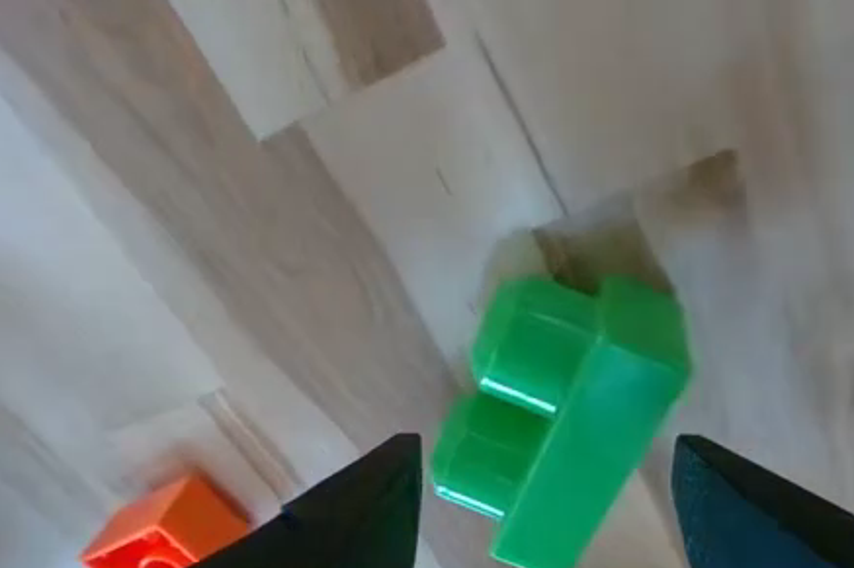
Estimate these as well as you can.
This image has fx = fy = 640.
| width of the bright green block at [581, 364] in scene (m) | 0.04 |
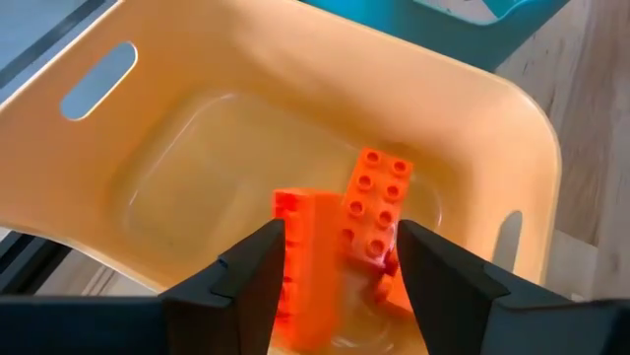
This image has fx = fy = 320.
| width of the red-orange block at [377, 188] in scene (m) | 0.03 |
